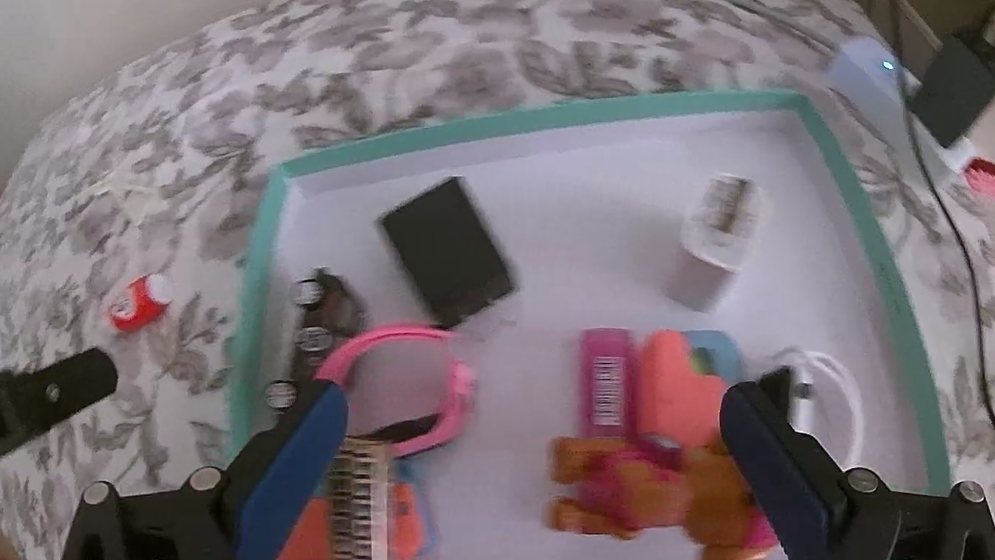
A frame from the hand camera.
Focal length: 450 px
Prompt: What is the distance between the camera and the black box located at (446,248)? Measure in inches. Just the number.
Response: 7.0

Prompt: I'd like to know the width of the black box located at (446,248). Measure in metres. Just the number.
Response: 0.036

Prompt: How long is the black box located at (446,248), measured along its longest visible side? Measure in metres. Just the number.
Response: 0.054

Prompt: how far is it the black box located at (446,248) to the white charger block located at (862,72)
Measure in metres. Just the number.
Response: 0.271

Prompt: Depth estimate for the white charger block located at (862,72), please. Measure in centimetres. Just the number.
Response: 21.3

